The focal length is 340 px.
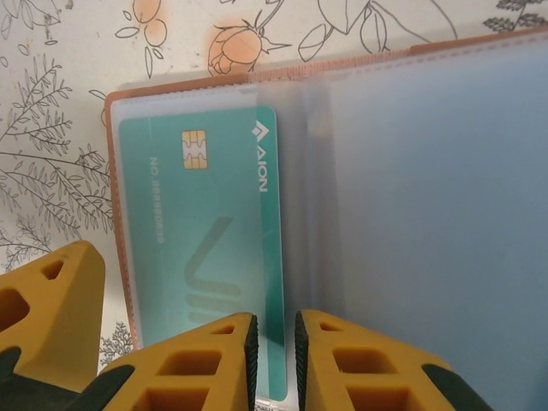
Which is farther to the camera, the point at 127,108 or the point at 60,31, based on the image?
the point at 60,31

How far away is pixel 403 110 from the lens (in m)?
0.084

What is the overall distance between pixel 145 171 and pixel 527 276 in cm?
10.8

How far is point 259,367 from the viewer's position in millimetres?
102

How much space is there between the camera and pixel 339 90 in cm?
8.9

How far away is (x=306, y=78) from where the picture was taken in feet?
0.305

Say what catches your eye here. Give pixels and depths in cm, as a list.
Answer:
- holder (171, 84): 11.3 cm

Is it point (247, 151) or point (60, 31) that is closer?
point (247, 151)

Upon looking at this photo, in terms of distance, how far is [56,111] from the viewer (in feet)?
0.460

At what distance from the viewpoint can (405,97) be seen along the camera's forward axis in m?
0.083

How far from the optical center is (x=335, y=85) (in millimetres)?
90

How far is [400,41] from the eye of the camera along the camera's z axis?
0.268 feet

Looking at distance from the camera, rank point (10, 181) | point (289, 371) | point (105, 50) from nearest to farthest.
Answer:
point (289, 371) < point (105, 50) < point (10, 181)

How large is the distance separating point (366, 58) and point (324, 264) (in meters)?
0.057

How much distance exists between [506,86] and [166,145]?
8.9 centimetres

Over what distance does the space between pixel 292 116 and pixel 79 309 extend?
7.9 centimetres

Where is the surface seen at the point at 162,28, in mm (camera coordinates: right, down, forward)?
(-37, -58, 111)

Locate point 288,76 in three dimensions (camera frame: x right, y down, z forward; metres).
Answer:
(0.004, -0.036, 0.095)
